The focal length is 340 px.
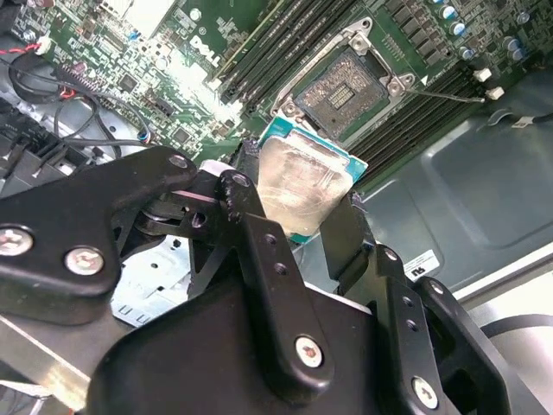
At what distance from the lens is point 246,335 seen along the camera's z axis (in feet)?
0.22

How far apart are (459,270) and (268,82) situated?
192 millimetres

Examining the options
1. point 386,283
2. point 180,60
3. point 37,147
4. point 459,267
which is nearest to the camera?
point 386,283

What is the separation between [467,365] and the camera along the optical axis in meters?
0.09

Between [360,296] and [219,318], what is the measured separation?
0.181 feet

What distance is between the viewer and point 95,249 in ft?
0.21

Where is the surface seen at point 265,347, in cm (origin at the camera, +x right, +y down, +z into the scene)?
(-0.2, 2.6, 6.3)

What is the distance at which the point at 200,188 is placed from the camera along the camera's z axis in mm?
108

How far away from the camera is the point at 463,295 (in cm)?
19.6

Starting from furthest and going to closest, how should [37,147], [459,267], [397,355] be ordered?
[37,147] > [459,267] > [397,355]

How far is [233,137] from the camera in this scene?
11.93 inches

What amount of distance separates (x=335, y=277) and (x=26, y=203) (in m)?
0.10

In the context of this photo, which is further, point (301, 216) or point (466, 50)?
point (466, 50)

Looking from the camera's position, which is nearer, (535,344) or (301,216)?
(301,216)

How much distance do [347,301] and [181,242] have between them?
0.20 meters

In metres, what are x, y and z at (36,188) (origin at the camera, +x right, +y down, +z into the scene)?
(-0.048, -0.003, 0.069)

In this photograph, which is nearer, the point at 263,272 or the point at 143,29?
the point at 263,272

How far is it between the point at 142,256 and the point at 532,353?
0.36m

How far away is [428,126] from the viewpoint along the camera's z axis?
291 mm

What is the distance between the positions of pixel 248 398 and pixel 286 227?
107 mm

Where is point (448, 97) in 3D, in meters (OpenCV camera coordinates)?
(0.140, -0.087, 0.273)

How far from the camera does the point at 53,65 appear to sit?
26.9cm

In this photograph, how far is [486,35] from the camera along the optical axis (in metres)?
0.25
